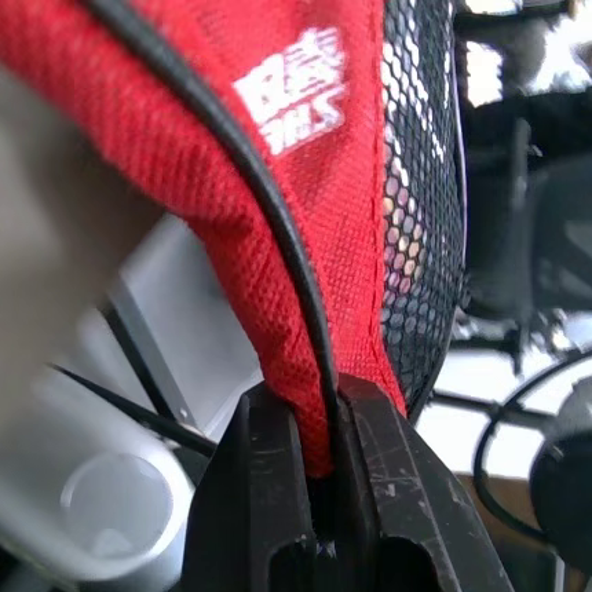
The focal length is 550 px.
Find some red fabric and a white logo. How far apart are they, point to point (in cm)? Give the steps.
Red fabric: at (55, 47), depth ≈ 5.9 cm
White logo: at (288, 92), depth ≈ 9.7 cm
Offset across the image ≈ 3.0 cm
Depth offset = 9.7 - 5.9 = 3.8 cm
Total distance = √(offset across the image² + depth offset²) = √(3.0² + 3.8²) = 4.8 cm
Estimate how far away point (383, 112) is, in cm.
12.5
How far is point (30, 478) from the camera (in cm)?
31.0
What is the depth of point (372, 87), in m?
0.117
